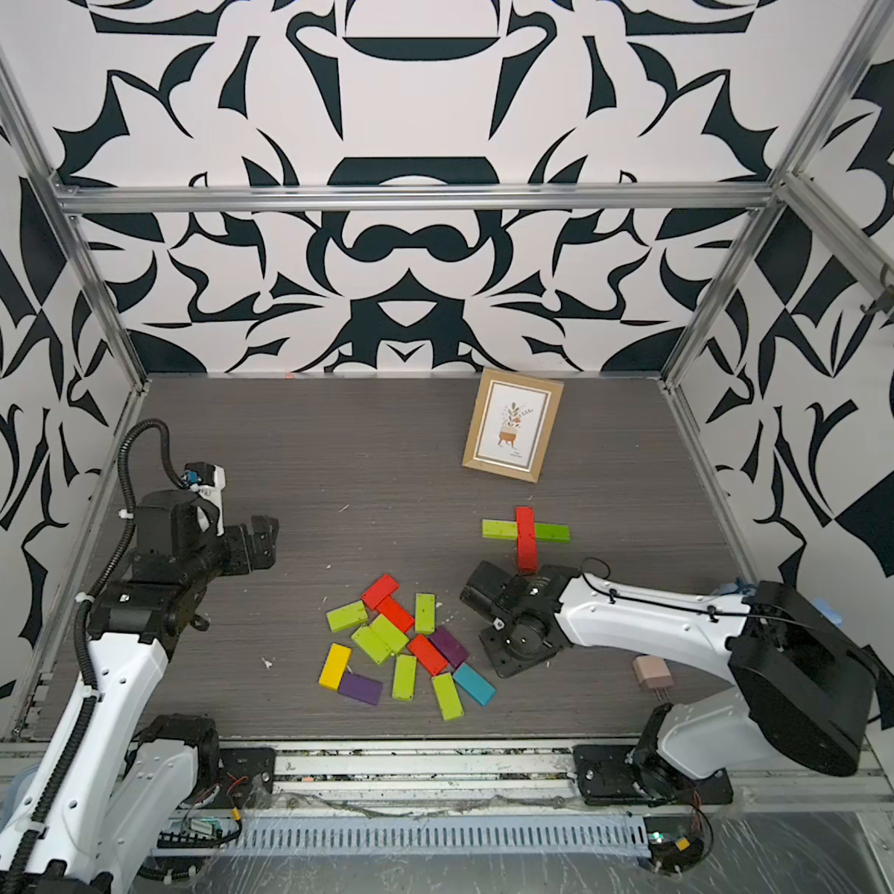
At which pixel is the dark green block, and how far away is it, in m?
(549, 532), 0.981 m
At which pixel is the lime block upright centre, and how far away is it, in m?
(425, 600), 0.903 m
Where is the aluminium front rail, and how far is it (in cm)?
(311, 779), 76.5 cm
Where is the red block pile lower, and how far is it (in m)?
(420, 646), 0.861 m
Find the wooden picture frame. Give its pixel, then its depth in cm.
(511, 428), 103.9 cm
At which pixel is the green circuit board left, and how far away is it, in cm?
(183, 828), 69.7 cm
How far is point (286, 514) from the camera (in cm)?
101.9
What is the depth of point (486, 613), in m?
0.71
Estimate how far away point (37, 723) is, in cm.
81.4
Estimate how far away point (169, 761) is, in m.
0.61
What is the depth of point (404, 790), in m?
0.75
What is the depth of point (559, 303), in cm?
114.4
